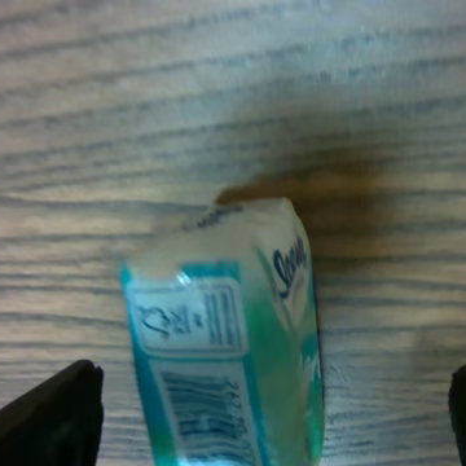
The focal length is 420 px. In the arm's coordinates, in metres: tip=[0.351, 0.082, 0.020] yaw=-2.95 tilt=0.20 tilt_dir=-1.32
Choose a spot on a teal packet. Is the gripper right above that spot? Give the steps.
Teal packet: at (219, 293)
Going straight down, the gripper lands at: (287, 385)
Error right in the picture ≈ -0.010 m
Error up in the picture ≈ 0.032 m
Picture right, in the arm's axes = (cos(yaw), sin(yaw)) = (cos(-2.95), sin(-2.95)) = (-0.982, -0.190)
Picture up, in the arm's axes = (-sin(yaw), cos(yaw)) = (0.190, -0.982)
Move = error right * picture right + error up * picture up = -0.010 * (-0.982, -0.190) + 0.032 * (0.190, -0.982) = (0.016, -0.030) m
New position = tip + move = (0.351, 0.082) + (0.016, -0.030) = (0.367, 0.052) m
Length of the move = sqrt(0.016^2 + (-0.030)^2) = 0.034 m
Lined up (within 0.02 m)? 0.034 >= 0.02, so no
